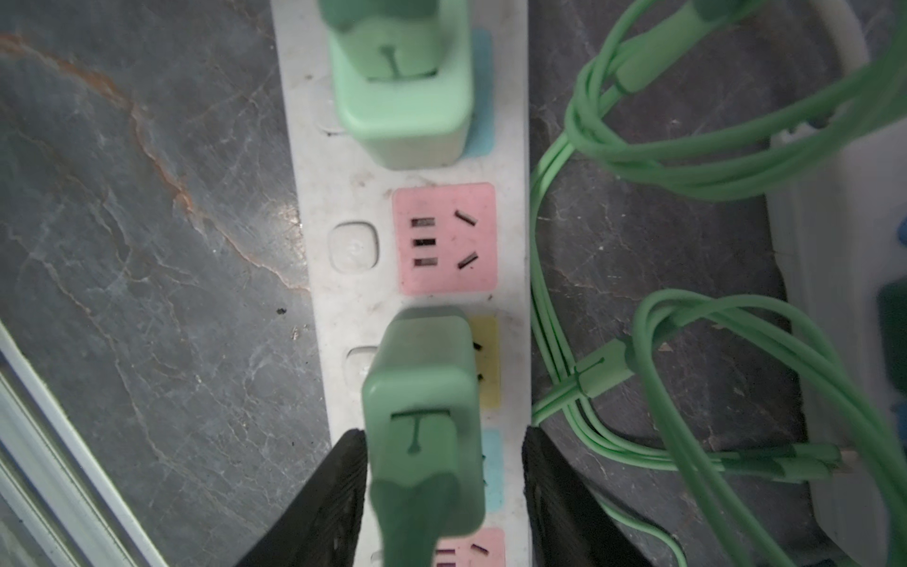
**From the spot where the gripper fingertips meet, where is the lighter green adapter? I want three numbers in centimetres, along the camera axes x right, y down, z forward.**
(-0.6, -7.9, -3.8)

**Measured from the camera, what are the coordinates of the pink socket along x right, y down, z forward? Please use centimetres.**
(0.0, -1.0, 10.7)

